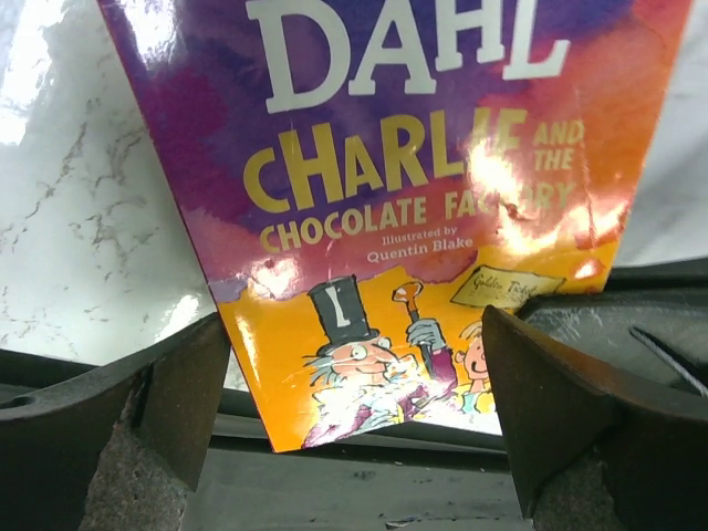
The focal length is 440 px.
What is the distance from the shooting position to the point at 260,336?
143 millimetres

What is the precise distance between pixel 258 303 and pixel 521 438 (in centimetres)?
8.4

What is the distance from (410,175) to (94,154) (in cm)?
8.6

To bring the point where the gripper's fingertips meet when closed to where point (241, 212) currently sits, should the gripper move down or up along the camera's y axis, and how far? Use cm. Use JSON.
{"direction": "up", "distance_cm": 3.3}

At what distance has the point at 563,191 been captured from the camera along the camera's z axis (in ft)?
0.42

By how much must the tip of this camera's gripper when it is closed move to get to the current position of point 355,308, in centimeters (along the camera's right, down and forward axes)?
(0.0, -0.5, -0.5)

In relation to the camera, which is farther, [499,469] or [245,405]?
[499,469]

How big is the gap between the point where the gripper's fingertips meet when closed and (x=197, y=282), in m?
0.06

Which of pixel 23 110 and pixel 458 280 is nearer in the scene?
pixel 23 110

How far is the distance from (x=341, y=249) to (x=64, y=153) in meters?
0.08

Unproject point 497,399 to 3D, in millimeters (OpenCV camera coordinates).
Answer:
(43, 41, 134)

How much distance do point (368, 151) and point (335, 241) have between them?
0.03 metres

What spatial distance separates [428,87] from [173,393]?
9.6 cm

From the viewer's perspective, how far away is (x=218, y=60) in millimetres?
93

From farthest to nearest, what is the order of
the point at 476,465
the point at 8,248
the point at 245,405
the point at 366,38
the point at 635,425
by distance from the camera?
1. the point at 476,465
2. the point at 245,405
3. the point at 8,248
4. the point at 366,38
5. the point at 635,425

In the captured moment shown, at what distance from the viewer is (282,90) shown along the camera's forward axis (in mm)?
99

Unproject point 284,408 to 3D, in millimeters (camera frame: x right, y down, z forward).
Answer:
(-29, 54, 165)

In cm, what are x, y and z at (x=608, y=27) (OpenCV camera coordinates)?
(6.0, -5.8, 10.3)

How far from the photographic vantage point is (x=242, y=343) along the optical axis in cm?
14.3

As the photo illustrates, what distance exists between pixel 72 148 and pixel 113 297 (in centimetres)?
5.2

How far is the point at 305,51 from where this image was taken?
3.75 inches

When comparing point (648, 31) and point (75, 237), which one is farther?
point (75, 237)

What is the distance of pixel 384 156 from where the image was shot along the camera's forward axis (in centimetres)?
11.4

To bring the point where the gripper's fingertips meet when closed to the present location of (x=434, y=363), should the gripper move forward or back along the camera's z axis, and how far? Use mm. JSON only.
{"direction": "forward", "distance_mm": 18}

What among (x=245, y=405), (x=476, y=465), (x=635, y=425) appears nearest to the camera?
(x=635, y=425)

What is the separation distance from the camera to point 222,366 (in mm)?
141

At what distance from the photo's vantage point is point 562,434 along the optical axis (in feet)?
0.30
